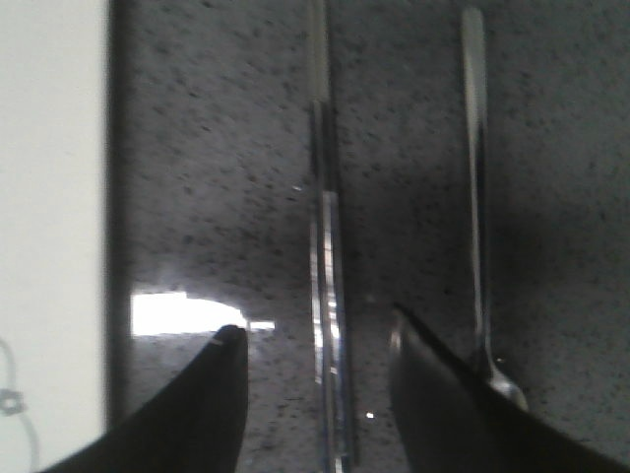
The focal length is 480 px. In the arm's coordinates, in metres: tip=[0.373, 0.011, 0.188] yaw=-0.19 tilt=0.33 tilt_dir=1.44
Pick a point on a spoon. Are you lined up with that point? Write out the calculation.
Spoon: pixel (473, 38)
Where the gripper would land: (326, 301)
Offset right in the image ~ 0.057 m
Offset up in the image ~ 0.099 m
Image right, in the arm's axes = (cos(yaw), sin(yaw)) = (cos(-0.19), sin(-0.19)) = (0.982, -0.189)
Image up, in the arm's axes = (-sin(yaw), cos(yaw)) = (0.189, 0.982)
Move = offset right * image right + offset up * image up = 0.057 * (0.982, -0.189) + 0.099 * (0.189, 0.982) = (0.075, 0.086) m
Goal = tip + move = (0.373, 0.011) + (0.075, 0.086) = (0.448, 0.097) m
Distance to move = sqrt(0.075**2 + 0.086**2) = 0.114 m
Lined up (within 0.02 m)? 0.114 >= 0.02, so no
